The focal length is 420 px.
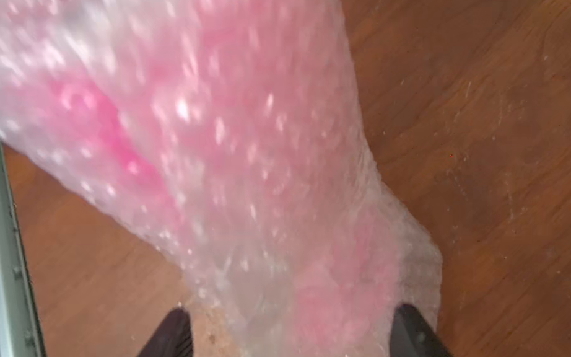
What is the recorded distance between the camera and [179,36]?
0.071 meters

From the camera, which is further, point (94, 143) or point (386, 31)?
point (386, 31)

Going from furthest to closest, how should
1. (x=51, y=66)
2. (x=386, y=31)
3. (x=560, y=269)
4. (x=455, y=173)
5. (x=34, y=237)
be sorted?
(x=34, y=237) → (x=386, y=31) → (x=455, y=173) → (x=560, y=269) → (x=51, y=66)

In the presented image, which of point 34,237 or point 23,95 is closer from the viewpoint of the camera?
point 23,95

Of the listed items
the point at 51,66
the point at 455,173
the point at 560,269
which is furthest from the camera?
the point at 455,173

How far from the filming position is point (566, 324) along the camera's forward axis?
18.1cm

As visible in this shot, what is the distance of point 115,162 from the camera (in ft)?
0.296

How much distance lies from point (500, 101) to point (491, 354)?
110 mm

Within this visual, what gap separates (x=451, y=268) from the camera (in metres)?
0.202

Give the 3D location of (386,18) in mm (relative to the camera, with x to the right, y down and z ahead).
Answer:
(63, -94, 249)

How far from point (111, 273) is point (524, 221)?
231mm

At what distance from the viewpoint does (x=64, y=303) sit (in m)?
0.277

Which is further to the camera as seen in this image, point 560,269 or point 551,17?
point 551,17

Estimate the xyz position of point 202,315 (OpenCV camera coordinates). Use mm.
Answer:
(-45, 66, 244)

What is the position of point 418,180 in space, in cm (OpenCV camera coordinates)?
(6.8, 0.0, 21.7)

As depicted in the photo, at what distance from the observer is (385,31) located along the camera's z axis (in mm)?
247

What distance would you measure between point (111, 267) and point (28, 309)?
7.3cm

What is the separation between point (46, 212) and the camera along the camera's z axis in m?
0.305

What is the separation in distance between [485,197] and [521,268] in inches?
1.25

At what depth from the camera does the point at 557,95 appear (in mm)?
203

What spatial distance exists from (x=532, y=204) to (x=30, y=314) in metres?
0.306

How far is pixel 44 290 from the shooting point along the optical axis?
285mm

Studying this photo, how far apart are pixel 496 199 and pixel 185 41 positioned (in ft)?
0.586
